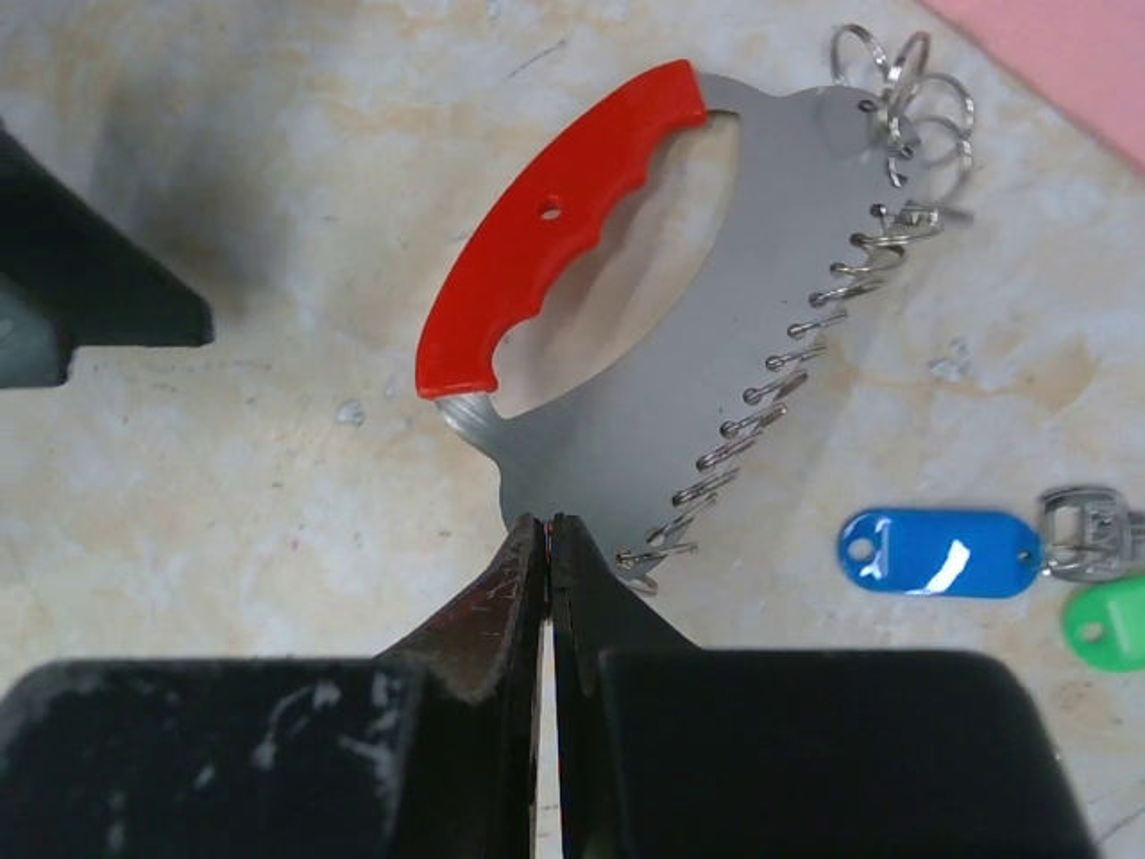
Imagine looking back at the camera from the far side of the scene. Would the blue key at <924, 553> be on your left or right compared to the green key at <1102, 621>?
=> right
After a horizontal flip of the picture, would the blue key at <924, 553> sit further to the left or right than the green key at <1102, 621>?
=> right
